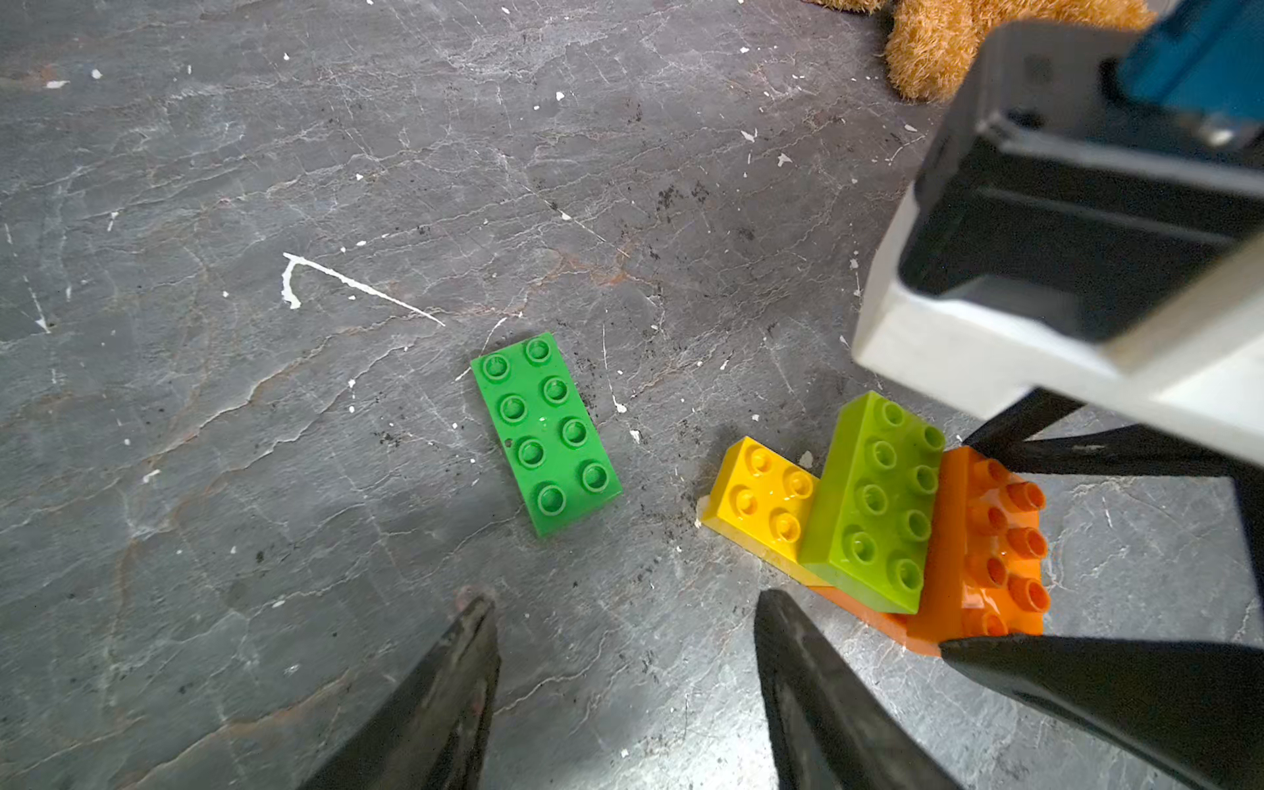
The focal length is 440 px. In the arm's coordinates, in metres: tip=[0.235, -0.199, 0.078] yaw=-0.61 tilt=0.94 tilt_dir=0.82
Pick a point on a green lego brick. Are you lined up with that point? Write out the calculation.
Green lego brick: pixel (550, 442)
Spot straight below the gripper: (594, 620)
Error right in the image ≈ -0.019 m
Error up in the image ≈ 0.052 m
Image right, in the arm's axes = (cos(yaw), sin(yaw)) = (cos(-0.61), sin(-0.61)) = (0.820, -0.573)
Image up, in the arm's axes = (-sin(yaw), cos(yaw)) = (0.573, 0.820)
Move = error right × image right + error up × image up = -0.019 × (0.820, -0.573) + 0.052 × (0.573, 0.820) = (0.014, 0.054) m
Goal = tip + move = (0.235, -0.199) + (0.014, 0.054) = (0.249, -0.145) m
Distance to move = √(0.014² + 0.054²) = 0.056 m
Lined up (within 0.02 m)? 0.056 ≥ 0.02, so no
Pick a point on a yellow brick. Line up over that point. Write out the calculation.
Yellow brick: pixel (757, 508)
Spot straight below the gripper: (594, 620)
Error right in the image ≈ 0.054 m
Error up in the image ≈ 0.033 m
Image right, in the arm's axes = (cos(yaw), sin(yaw)) = (cos(-0.61), sin(-0.61)) = (0.820, -0.573)
Image up, in the arm's axes = (-sin(yaw), cos(yaw)) = (0.573, 0.820)
Move = error right × image right + error up × image up = 0.054 × (0.820, -0.573) + 0.033 × (0.573, 0.820) = (0.063, -0.004) m
Goal = tip + move = (0.235, -0.199) + (0.063, -0.004) = (0.298, -0.203) m
Distance to move = √(0.063² + (-0.004)²) = 0.063 m
Lined up before moving (within 0.02 m)? 0.063 ≥ 0.02, so no
